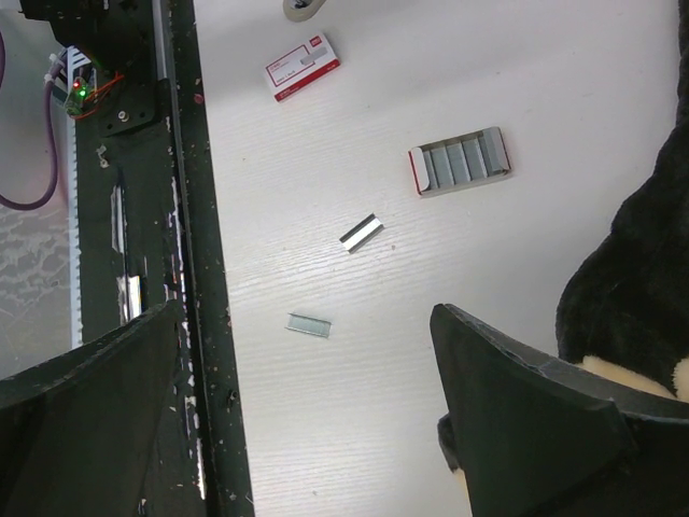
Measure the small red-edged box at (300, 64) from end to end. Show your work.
Physical span: about 6.6 cm
Opposite edges: (269, 84), (331, 47)
Apparent span = sqrt((331 - 269)^2 + (84 - 47)^2) = 72 px
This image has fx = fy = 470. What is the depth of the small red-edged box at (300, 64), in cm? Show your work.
Depth = focal length * physical span / apparent span = 470 * 6.6 / 72 = 43.1 cm
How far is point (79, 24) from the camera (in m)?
0.414
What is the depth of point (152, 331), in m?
0.125
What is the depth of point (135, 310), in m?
0.436
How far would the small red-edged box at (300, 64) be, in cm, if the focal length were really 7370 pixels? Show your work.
Depth = focal length * physical span / apparent span = 7370 * 6.6 / 72 = 675.6 cm
